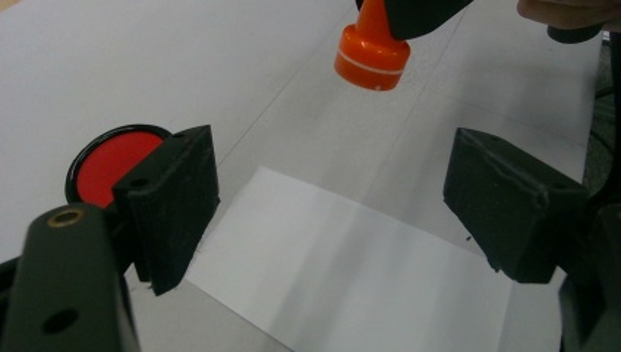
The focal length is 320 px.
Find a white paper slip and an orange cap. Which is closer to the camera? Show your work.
White paper slip: pixel (347, 282), depth ~ 16.3 cm
Orange cap: pixel (371, 55), depth ~ 10.9 cm
Comparison: 10.9 < 16.3
Closer: orange cap
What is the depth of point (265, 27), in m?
0.278
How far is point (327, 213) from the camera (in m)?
0.183
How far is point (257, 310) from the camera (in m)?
0.157
